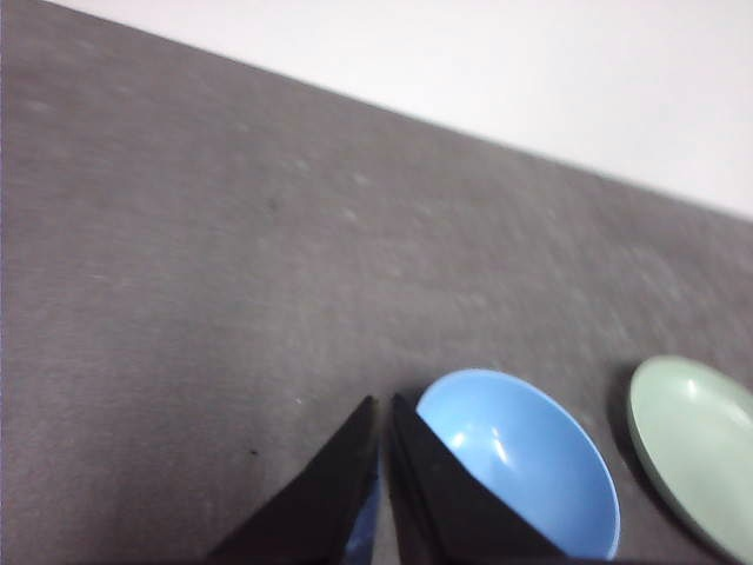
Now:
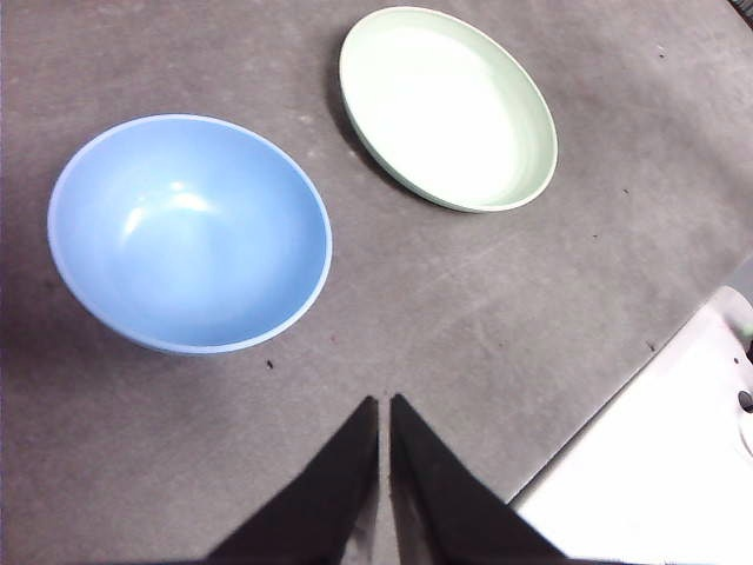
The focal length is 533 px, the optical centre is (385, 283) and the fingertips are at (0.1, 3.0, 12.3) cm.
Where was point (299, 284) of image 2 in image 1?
[585, 541]
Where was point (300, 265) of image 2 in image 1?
[582, 531]
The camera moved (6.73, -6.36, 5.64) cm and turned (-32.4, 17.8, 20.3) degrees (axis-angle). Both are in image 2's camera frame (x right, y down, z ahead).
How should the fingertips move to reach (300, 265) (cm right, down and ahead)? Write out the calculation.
In image 1: (582, 531)
Lens distortion: small
Corrected for the turn = (582, 531) rotated by (32.4, -17.8, -20.3) degrees = (414, 167)
Shift in x = 414 - 300 = 114 px
Pixels from centre = 414 - 385 = 29 px
Depth = (focal length * move right - pixels from centre * move ahead) / shift = (533 * 6.73 - 29 * 5.64) / 114 = (3587.09 - 163.56) / 114 = 3423.53 / 114 = 30.0 cm
Right of the camera = (x - centre x) * depth / focal length = (300 - 385) * 30.0 / 533 = -4.8 cm
Down from the camera = (y - centre y) * depth / focal length = (265 - 283) * 30.0 / 533 = -1.0 cm
From the fingertips = (right, down, depth) - fingertips = (-4.8, -1.0, 30.0) - (0.1, 3.0, 12.3) = (-4.9, -4.0, 17.7) cm
Between the fingers? no
